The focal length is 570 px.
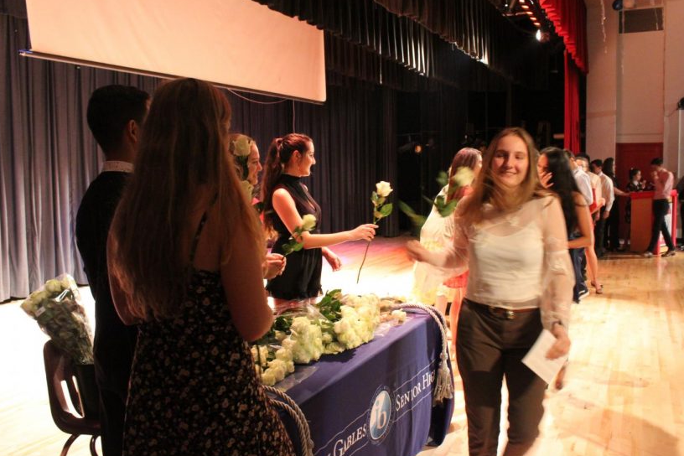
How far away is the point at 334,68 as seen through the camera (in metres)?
8.23

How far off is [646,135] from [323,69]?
290 inches

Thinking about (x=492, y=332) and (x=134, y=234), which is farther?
(x=492, y=332)

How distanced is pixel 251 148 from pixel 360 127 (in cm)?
1067

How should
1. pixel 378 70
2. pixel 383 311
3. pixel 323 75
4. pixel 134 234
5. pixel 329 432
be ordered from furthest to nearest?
pixel 378 70 > pixel 323 75 > pixel 383 311 > pixel 329 432 > pixel 134 234

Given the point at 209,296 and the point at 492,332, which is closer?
the point at 209,296

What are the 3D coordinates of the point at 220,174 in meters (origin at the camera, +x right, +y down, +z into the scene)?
(-0.24, -0.11, 1.15)

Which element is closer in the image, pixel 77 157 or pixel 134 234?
pixel 134 234

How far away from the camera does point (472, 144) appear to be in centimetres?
1208

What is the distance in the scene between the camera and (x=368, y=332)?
2.19 m

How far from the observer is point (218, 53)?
5.07 m

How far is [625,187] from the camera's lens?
1141 centimetres

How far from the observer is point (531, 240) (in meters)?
2.01

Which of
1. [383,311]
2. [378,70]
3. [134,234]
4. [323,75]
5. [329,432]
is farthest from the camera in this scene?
[378,70]

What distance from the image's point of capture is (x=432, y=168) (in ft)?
42.2

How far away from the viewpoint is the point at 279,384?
1.80m

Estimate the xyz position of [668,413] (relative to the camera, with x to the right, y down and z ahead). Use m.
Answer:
(1.87, 1.06, 3.27)

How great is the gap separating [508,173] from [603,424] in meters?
1.86

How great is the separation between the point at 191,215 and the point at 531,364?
1.24m

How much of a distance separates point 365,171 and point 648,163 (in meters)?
5.69

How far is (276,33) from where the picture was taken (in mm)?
5864

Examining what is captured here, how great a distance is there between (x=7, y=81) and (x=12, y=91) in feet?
0.39

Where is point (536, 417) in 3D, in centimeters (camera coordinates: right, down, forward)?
(69, 67, 204)
